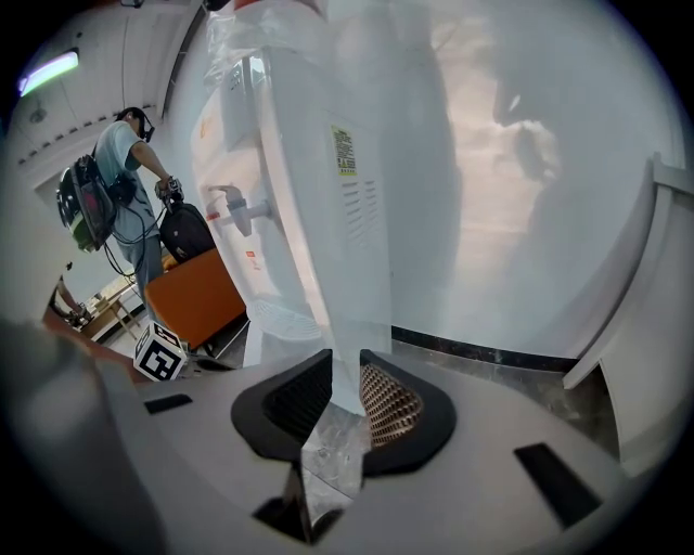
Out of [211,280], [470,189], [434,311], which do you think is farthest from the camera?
[211,280]

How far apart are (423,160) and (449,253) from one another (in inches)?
9.28

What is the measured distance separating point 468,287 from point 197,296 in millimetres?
1021

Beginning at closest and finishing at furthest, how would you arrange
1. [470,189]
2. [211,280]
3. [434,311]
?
1. [470,189]
2. [434,311]
3. [211,280]

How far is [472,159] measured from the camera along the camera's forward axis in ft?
0.863

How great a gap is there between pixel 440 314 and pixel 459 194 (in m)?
0.362

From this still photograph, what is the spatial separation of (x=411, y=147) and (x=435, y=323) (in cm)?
52.2

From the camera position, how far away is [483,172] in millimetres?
265

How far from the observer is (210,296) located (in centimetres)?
62.0

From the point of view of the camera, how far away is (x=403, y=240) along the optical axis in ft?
1.400

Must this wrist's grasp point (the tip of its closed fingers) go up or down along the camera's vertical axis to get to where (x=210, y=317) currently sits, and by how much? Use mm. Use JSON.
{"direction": "down", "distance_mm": 158}

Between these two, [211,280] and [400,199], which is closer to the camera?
[400,199]

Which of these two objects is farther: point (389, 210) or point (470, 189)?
point (389, 210)

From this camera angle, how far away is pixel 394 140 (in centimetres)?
31.4

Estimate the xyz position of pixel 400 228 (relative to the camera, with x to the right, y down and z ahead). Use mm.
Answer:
(136, -118, 415)

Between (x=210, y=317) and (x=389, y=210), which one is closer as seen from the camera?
(x=389, y=210)

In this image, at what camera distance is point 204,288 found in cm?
59.1

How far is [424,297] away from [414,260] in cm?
12.8

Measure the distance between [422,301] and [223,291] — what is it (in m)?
0.850

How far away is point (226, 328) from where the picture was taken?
0.703 meters

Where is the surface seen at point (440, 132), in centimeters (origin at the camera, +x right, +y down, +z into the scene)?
(19.9, -30.4, 26.4)

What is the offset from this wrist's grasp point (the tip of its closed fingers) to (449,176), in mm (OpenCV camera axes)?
(232, -270, 198)

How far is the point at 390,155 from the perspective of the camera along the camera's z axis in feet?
1.096

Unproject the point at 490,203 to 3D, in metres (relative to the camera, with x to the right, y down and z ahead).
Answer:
(0.319, -0.157, 0.286)

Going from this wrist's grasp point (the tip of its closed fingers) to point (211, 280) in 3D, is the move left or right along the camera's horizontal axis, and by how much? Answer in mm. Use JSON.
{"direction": "left", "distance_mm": 618}

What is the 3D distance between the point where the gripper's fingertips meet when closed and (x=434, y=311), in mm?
480

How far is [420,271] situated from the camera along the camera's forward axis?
17.66 inches
